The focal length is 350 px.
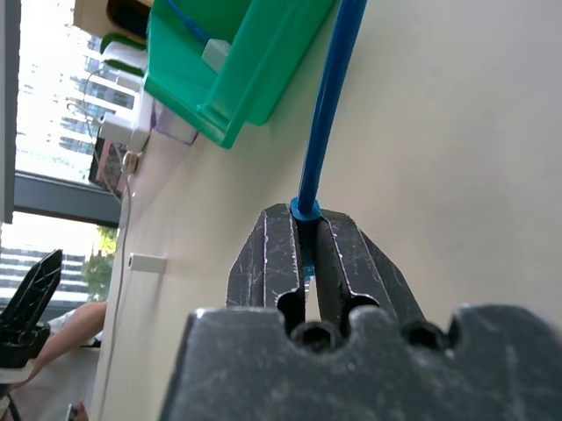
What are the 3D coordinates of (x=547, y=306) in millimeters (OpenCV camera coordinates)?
(63, 22, 80)

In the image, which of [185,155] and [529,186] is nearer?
[529,186]

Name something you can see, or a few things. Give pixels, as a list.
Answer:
- cable (327, 106)

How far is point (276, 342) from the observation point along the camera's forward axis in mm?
45

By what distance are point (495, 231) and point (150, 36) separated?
0.869 feet

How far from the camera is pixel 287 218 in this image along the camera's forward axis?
0.272ft

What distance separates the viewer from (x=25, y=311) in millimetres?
377

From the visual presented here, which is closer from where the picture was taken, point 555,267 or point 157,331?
point 555,267

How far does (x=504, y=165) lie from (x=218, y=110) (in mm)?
162

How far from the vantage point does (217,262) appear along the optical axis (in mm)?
257

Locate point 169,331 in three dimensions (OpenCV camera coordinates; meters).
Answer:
(-0.099, 0.113, 0.322)

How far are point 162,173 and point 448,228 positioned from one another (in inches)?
19.16

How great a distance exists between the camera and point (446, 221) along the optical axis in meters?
0.11

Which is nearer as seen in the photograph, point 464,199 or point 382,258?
point 382,258

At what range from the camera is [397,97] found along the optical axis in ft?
0.45

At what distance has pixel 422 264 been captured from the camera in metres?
0.11

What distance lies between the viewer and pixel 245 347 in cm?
4.4

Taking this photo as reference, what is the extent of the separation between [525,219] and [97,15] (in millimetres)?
504
